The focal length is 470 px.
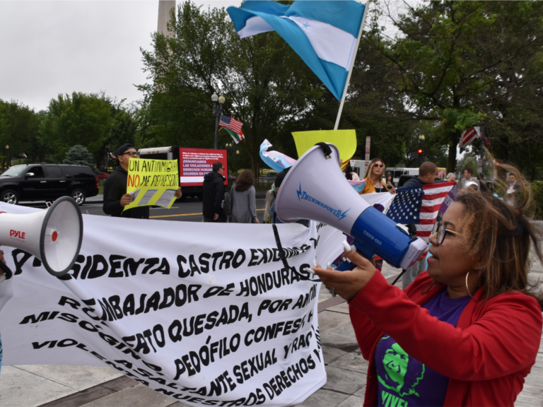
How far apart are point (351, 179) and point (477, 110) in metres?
12.6

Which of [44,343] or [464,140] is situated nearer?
[44,343]

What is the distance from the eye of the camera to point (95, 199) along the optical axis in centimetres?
2446

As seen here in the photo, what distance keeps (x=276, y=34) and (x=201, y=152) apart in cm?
1037

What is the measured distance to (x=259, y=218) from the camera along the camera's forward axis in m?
17.2

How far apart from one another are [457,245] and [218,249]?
155 cm

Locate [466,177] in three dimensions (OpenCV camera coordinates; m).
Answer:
(4.65, -0.61, 10.91)

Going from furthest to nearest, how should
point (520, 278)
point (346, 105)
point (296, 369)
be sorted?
point (346, 105) → point (296, 369) → point (520, 278)

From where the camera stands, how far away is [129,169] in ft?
15.8

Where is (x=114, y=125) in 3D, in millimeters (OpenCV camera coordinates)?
(-18894, -9441, 57015)

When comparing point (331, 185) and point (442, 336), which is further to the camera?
point (331, 185)

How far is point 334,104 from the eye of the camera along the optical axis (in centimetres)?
3096

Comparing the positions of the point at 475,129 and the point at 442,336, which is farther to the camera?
the point at 475,129

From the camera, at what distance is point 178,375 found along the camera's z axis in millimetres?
2347

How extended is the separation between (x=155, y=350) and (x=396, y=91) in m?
19.0

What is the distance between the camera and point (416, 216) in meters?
5.40

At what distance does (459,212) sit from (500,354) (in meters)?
0.45

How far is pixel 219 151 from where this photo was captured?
23800mm

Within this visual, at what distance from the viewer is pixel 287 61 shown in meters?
28.9

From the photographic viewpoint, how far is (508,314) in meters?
1.29

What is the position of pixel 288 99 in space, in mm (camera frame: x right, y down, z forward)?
(1073, -6669, 29762)

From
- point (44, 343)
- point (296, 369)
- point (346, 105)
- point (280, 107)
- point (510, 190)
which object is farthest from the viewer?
point (280, 107)

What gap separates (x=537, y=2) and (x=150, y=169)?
63.7ft
